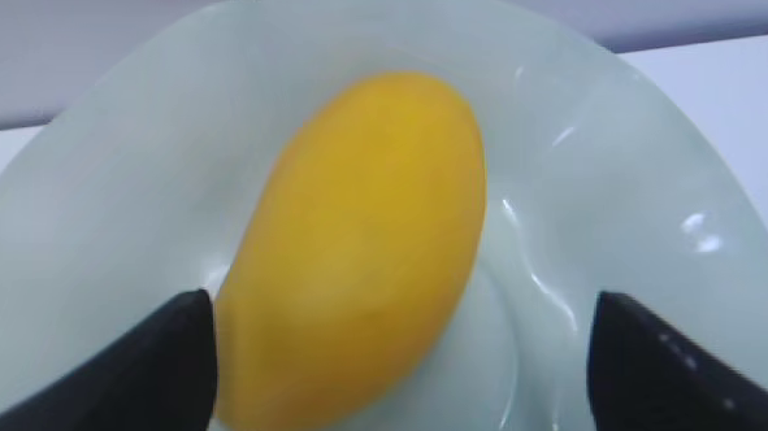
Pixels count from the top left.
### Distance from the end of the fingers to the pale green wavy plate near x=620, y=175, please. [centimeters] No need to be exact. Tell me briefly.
roughly 11cm

